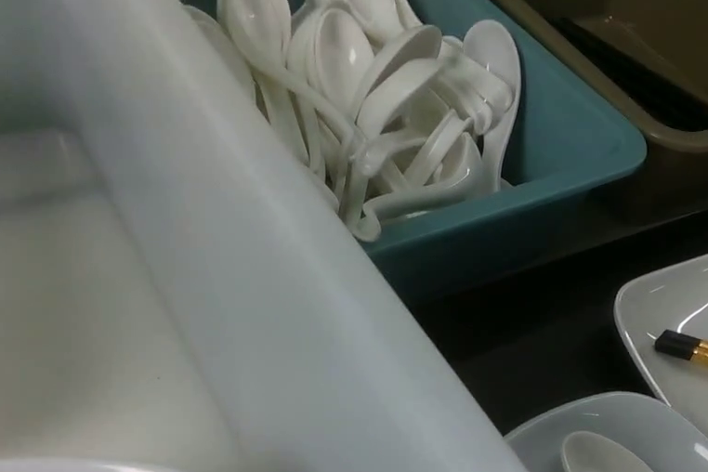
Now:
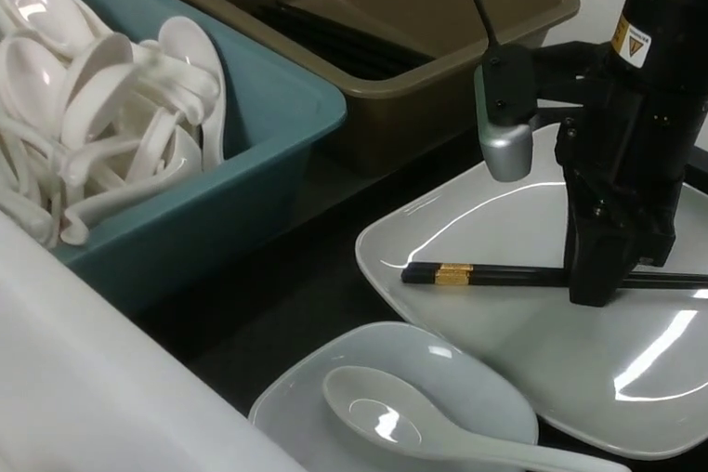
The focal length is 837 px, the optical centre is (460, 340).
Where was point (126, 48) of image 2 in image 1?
[437, 43]
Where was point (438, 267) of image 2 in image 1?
[696, 343]
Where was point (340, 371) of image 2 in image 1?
[582, 435]
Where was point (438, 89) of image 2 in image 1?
out of view
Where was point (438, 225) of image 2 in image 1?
[700, 296]
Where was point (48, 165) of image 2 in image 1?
[341, 147]
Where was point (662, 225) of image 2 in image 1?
moved
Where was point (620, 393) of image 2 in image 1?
out of view
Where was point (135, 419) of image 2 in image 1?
[432, 468]
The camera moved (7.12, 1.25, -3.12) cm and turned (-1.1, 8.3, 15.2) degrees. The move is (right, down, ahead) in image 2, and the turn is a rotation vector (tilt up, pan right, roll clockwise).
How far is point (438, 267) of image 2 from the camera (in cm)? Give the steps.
In image 1: (696, 343)
Lens distortion: small
With the camera's turn undone = (696, 343) rotated by (1.1, -8.3, -15.2) degrees = (562, 283)
Shift in x = 562 - 438 = 124 px
Pixels from centre = 562 - 460 = 102 px
Depth = (focal length * move right - pixels from centre * move ahead) / shift = (837 * 7.12 - 102 * (-3.12)) / 124 = (5959.44 - (-318.24)) / 124 = 6277.68 / 124 = 50.6 cm
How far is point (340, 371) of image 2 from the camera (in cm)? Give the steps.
In image 1: (582, 435)
Lens distortion: small
With the camera's turn undone = (582, 435) rotated by (1.1, -8.3, -15.2) degrees = (479, 399)
Shift in x = 479 - 340 = 139 px
Pixels from centre = 479 - 460 = 19 px
Depth = (focal length * move right - pixels from centre * move ahead) / shift = (837 * 7.12 - 19 * (-3.12)) / 139 = (5959.44 - (-59.28)) / 139 = 6018.72 / 139 = 43.3 cm
